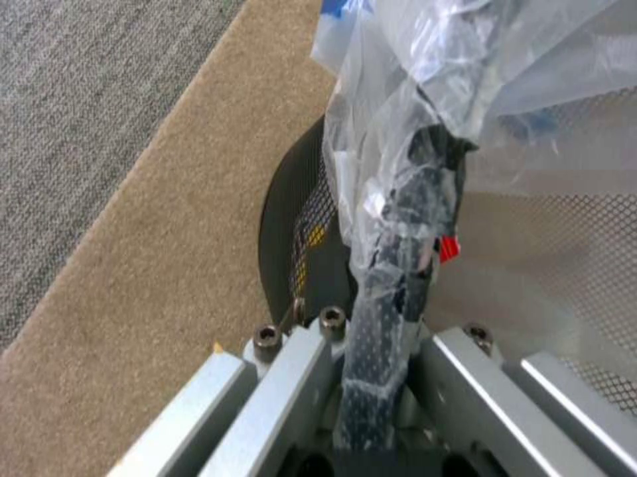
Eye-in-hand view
Give the depth of the surface at (x=251, y=303) relative to the camera.
a) 35 cm
b) 16 cm
a)
Is it the case that the surface at (x=55, y=56) lies farther from the camera than the surface at (x=134, y=387)?
a) No
b) Yes
b)
What is the true 3D distance from the surface at (x=113, y=187) to the surface at (x=91, y=129)?
a) 11 cm
b) 6 cm
b)
Can you estimate how far the surface at (x=134, y=387) is from the surface at (x=125, y=47)?
a) 16 cm
b) 31 cm
b)
Estimate depth: the surface at (x=113, y=187).
a) 168 cm
b) 37 cm
c) 361 cm
d) 79 cm
b)
